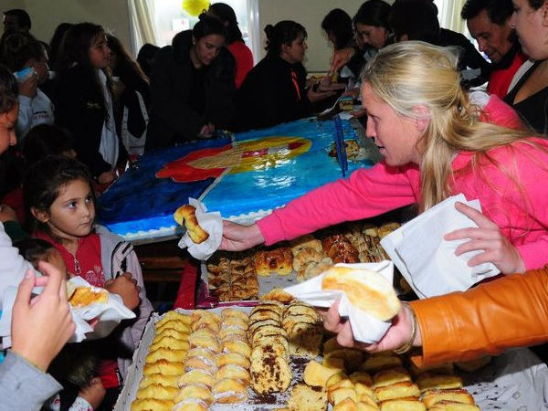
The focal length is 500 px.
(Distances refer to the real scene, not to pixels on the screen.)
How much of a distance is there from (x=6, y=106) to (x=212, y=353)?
4.40 ft

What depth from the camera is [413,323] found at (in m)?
1.44

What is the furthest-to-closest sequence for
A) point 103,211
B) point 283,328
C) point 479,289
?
point 103,211
point 283,328
point 479,289

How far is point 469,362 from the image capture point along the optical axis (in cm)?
203

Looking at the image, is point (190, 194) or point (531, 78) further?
point (190, 194)

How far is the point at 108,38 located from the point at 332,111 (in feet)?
10.5

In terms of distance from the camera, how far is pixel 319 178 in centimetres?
367

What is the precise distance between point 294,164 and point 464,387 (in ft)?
7.89

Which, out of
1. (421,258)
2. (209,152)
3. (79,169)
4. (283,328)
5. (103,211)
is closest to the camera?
(421,258)

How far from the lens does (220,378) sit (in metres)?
2.13

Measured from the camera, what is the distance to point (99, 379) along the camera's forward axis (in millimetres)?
2573

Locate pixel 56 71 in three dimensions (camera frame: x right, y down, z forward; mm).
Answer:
(-2423, -1490, 5690)

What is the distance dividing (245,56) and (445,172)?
5.96m

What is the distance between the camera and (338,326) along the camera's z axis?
1.42 meters

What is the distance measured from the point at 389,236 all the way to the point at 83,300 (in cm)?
108

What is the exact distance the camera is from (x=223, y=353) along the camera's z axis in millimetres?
2313

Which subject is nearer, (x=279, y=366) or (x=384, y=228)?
(x=279, y=366)

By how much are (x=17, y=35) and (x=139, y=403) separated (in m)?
4.91

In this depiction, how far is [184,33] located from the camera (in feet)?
18.2

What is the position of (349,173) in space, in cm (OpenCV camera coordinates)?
(56, -24, 373)

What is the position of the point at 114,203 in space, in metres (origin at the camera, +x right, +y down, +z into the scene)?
(-1.16, -0.02, 3.69)

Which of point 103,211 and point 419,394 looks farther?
point 103,211

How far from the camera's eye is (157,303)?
14.6ft
